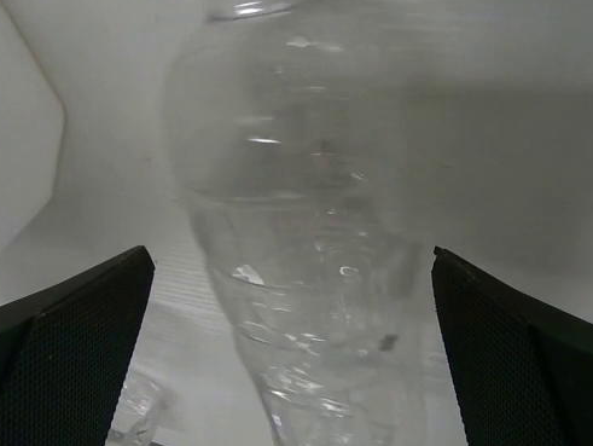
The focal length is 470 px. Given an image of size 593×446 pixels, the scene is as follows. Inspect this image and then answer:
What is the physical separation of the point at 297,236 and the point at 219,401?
0.582ft

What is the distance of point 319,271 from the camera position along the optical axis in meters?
0.203

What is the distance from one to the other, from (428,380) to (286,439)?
0.137 meters

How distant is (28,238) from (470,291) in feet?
0.798

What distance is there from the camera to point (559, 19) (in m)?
0.114

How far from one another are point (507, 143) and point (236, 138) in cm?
9.2

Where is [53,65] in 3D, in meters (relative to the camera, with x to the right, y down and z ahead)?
(-0.092, -0.059, 0.178)

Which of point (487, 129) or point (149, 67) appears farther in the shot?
point (149, 67)

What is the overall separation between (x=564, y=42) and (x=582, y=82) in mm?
13

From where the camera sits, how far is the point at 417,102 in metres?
0.140

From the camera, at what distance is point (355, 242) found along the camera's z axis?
0.186 m

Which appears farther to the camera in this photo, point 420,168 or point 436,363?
point 436,363

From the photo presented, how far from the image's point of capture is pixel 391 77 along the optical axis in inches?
5.44

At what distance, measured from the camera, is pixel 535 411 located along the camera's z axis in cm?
8.1

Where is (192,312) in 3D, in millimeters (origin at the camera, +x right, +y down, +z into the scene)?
(-56, 48, 259)

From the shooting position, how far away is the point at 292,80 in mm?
149

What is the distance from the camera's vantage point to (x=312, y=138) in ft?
0.529

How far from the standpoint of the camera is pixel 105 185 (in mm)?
214

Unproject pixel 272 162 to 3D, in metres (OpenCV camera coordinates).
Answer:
(-0.009, -0.022, 0.174)

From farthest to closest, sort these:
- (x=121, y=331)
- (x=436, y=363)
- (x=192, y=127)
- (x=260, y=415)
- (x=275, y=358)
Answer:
(x=260, y=415), (x=275, y=358), (x=436, y=363), (x=192, y=127), (x=121, y=331)

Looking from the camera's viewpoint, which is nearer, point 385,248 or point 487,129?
point 487,129

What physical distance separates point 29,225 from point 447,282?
0.733 ft

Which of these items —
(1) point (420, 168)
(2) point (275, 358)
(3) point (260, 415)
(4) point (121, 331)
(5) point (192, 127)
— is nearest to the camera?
(4) point (121, 331)
